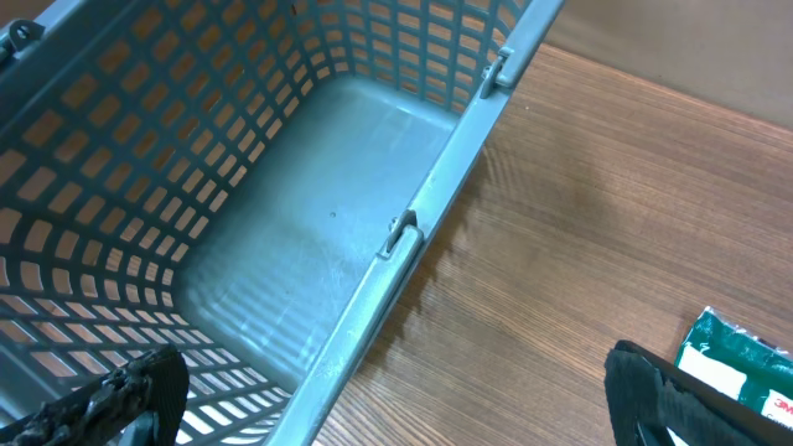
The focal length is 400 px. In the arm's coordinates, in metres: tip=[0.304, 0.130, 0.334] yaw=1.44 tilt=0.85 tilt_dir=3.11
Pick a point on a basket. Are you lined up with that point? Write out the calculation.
Basket: at (243, 136)
Going straight down, the gripper lands at: (430, 384)
Gap right in the picture ≈ -0.202 m
Gap up in the picture ≈ 0.253 m
Picture right, in the arm's axes = (cos(yaw), sin(yaw)) = (cos(1.44), sin(1.44)) = (0.130, 0.991)
Picture up, in the arm's axes = (-sin(yaw), cos(yaw)) = (-0.991, 0.130)
Move = gap right × picture right + gap up × picture up = -0.202 × (0.130, 0.991) + 0.253 × (-0.991, 0.130) = (-0.277, -0.167) m
Target = tip + move = (0.304, 0.130) + (-0.277, -0.167) = (0.027, -0.037) m
Distance to move = √((-0.277)² + (-0.167)²) = 0.323 m
Lined up (within 0.02 m)? 0.323 ≥ 0.02, so no
